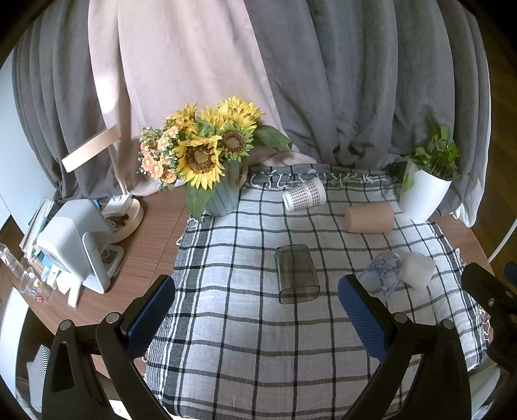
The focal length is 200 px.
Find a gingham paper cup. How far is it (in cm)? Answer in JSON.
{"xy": [309, 194], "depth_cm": 45.4}
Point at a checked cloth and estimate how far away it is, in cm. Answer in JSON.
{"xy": [230, 352], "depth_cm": 26.4}
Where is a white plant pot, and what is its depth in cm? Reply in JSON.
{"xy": [420, 200], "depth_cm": 37.5}
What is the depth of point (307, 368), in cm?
23.3
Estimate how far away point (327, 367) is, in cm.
22.8
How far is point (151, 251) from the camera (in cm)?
43.8
